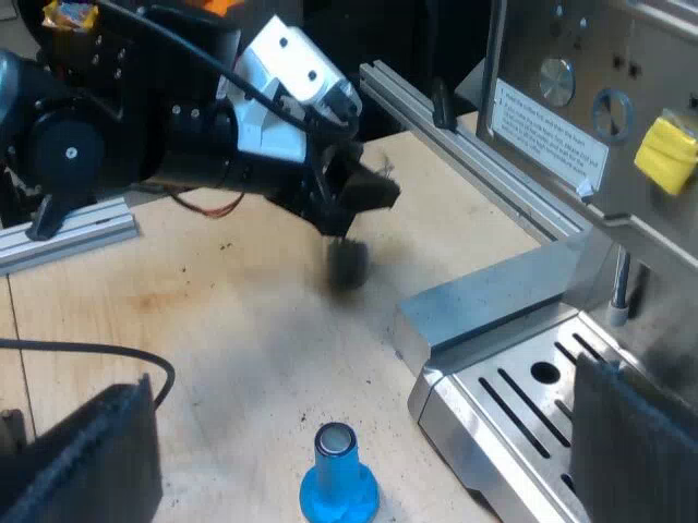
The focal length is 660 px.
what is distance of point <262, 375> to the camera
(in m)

0.509

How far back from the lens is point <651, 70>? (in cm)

22.7

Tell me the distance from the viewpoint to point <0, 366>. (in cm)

51.9

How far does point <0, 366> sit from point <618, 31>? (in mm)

491

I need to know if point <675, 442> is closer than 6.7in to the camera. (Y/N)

Y

